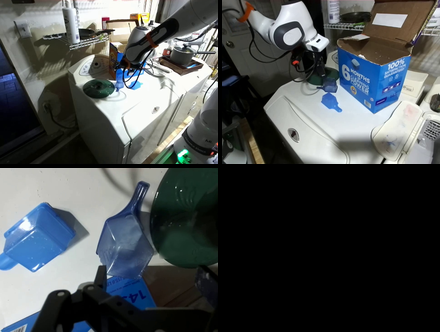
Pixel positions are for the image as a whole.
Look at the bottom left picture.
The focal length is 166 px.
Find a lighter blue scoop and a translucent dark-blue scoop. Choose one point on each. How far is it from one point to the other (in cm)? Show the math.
Lighter blue scoop: at (35, 238), depth: about 19.3 cm
Translucent dark-blue scoop: at (125, 245), depth: about 19.9 cm
Difference across the image: about 10.4 cm
Depth difference = 19.9 - 19.3 = 0.6 cm
Distance = sqrt(difference across the image^2 + depth difference^2) = sqrt(10.4^2 + 0.6^2) = 10.4 cm
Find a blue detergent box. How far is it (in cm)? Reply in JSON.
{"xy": [131, 292], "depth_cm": 26.5}
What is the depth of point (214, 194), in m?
0.244
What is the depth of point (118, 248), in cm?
19.8
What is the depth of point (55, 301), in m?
0.100
